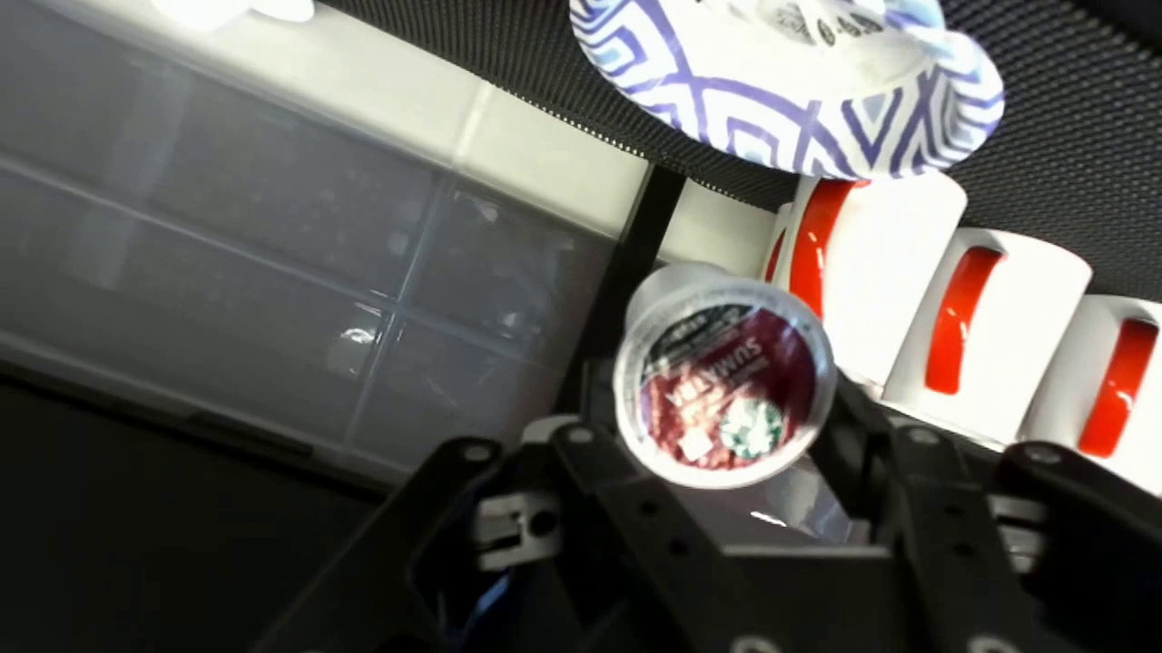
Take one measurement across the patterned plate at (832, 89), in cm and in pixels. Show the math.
Real size: about 14.4 cm
Edge pixels: (619, 89), (1002, 89)
Size in pixels = 1002 - 619 = 383 px
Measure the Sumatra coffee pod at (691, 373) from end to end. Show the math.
Real size: about 4.9 cm
Edge pixels: (618, 353), (827, 412)
Size in pixels = sqrt((827 - 618)^2 + (412 - 353)^2) = 217 px
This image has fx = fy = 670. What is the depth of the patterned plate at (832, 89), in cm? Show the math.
Distance = focal length * real size / size in pixels = 670 * 14.4 / 383 = 25.2 cm
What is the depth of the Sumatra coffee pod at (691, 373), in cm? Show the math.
Distance = focal length * real size / size in pixels = 670 * 4.9 / 217 = 15.1 cm
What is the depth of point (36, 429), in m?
0.371
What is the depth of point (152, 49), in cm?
41.7
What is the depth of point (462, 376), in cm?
47.4
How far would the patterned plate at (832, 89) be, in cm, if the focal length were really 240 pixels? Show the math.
Distance = focal length * real size / size in pixels = 240 * 14.4 / 383 = 9.0 cm
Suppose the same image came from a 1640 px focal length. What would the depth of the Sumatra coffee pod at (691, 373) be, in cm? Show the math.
Distance = focal length * real size / size in pixels = 1640 * 4.9 / 217 = 37.0 cm
